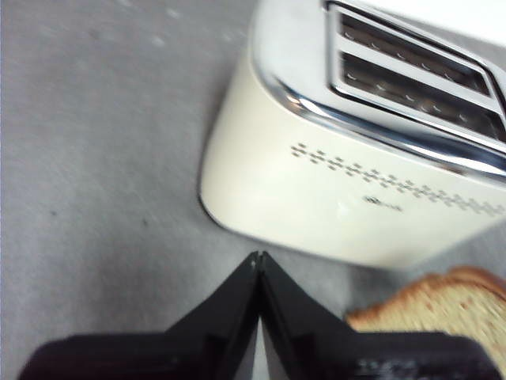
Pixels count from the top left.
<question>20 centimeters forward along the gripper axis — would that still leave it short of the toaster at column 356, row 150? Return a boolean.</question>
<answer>False</answer>
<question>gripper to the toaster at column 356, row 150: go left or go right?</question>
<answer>Right.</answer>
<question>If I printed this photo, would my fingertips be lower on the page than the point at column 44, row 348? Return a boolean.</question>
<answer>False.</answer>
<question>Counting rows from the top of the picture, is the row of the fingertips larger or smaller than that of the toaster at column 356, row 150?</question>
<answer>Larger.</answer>
